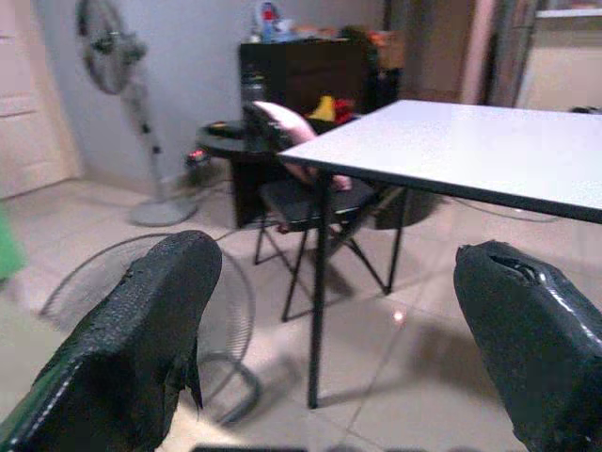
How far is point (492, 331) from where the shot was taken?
0.081 metres

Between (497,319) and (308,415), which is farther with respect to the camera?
(308,415)

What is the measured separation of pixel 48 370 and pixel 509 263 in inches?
3.39

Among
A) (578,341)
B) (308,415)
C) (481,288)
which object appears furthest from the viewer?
(308,415)

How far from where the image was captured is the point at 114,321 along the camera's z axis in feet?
0.198

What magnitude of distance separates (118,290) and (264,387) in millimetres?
1005

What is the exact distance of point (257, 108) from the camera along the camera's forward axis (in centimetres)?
114.3

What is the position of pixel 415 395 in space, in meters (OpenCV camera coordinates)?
(0.272, 0.415, 0.942)

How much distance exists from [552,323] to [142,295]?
0.235 feet

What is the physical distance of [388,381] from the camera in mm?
984

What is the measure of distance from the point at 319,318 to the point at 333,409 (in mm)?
258

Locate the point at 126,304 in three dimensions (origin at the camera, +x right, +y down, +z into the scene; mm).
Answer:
(-30, 13, 64)

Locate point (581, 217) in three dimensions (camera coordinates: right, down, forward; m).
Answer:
(0.339, -0.013, 0.466)

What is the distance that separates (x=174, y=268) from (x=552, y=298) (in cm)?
7.0

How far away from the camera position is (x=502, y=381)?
2.99 inches

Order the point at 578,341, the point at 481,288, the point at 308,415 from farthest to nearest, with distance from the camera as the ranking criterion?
1. the point at 308,415
2. the point at 481,288
3. the point at 578,341

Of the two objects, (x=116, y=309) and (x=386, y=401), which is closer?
(x=116, y=309)

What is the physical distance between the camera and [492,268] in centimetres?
8.3

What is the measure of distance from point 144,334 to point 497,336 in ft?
0.226

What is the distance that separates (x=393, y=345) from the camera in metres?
1.098

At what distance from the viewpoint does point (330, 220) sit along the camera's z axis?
0.751 m

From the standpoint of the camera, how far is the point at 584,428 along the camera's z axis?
63 millimetres

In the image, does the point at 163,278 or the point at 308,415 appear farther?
the point at 308,415
